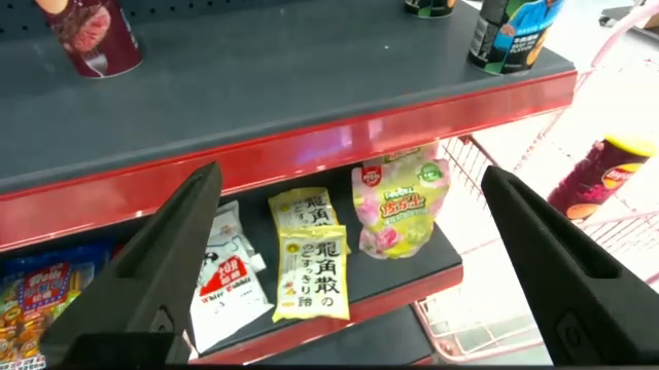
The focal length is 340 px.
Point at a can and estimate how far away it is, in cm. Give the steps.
Location: (516, 21)
Opposite edges: (478, 20), (543, 41)
Size in the image = sqrt((543 - 478)**2 + (41 - 20)**2) = 68 px
Physical size ~ 6.2 cm
Depth = focal length * physical size / size in the image = 340 * 6.2 / 68 = 31.0 cm
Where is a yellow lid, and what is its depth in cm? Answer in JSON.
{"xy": [634, 145], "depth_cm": 44.3}
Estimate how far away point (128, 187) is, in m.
0.261
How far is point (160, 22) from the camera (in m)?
0.446
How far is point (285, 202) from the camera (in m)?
0.732
